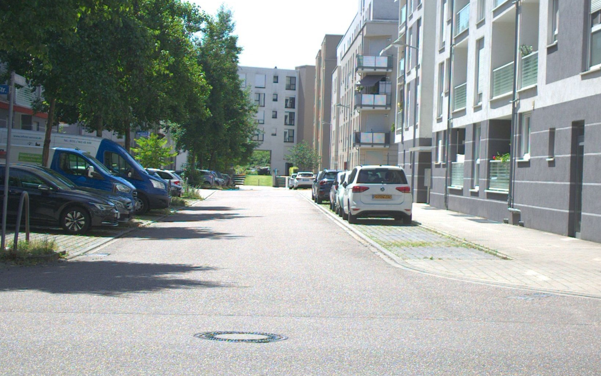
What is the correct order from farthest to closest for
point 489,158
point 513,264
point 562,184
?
point 489,158
point 562,184
point 513,264

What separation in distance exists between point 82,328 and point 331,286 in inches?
222

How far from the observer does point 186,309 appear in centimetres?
1289

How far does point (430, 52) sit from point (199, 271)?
43930 millimetres

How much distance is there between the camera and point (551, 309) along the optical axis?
13869 millimetres

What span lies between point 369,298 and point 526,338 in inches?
143

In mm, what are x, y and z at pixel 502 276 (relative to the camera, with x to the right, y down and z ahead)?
(2880, 1253, 17976)

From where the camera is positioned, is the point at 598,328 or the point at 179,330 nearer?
the point at 179,330

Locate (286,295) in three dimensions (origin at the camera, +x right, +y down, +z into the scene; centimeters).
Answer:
(-16, 125, 1468)

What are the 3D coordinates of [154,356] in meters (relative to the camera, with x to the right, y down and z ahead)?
(-1.08, 1.24, 9.34)

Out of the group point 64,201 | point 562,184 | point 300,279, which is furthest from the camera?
point 562,184

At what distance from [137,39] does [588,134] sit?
11.8m

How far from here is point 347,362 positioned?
9409 millimetres

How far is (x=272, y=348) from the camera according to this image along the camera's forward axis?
9975 mm

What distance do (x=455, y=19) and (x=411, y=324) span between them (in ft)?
136

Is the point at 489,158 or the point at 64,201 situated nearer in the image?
the point at 64,201

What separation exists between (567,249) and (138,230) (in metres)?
10.9

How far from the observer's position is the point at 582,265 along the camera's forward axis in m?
19.7

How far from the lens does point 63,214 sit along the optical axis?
92.4ft

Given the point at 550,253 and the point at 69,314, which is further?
the point at 550,253

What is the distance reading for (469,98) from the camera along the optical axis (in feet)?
157

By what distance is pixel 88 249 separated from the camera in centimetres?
2346

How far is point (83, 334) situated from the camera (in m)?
10.3
